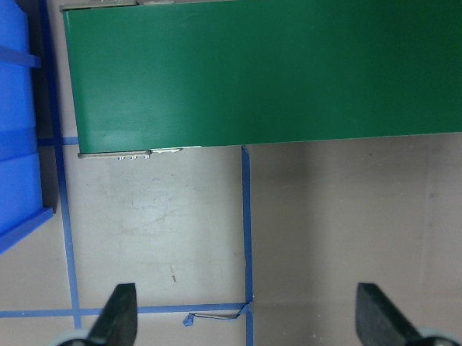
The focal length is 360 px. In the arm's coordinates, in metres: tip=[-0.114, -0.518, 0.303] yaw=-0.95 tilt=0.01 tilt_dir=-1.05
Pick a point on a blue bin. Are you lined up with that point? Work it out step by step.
Blue bin: at (8, 210)
Where the gripper would land: (230, 177)
Error right in the picture ~ -0.243 m
Error up in the picture ~ -0.015 m
Picture right, in the arm's axes = (cos(yaw), sin(yaw)) = (cos(-0.95), sin(-0.95)) = (0.582, -0.813)
Picture up, in the arm's axes = (-sin(yaw), cos(yaw)) = (0.813, 0.582)
Move = error right * picture right + error up * picture up = -0.243 * (0.582, -0.813) + (-0.015) * (0.813, 0.582) = (-0.154, 0.189) m
Goal = tip + move = (-0.114, -0.518) + (-0.154, 0.189) = (-0.268, -0.329) m
Length of the move = sqrt((-0.154)**2 + 0.189**2) = 0.244 m
Lined up (within 0.02 m)? 0.244 >= 0.02, so no
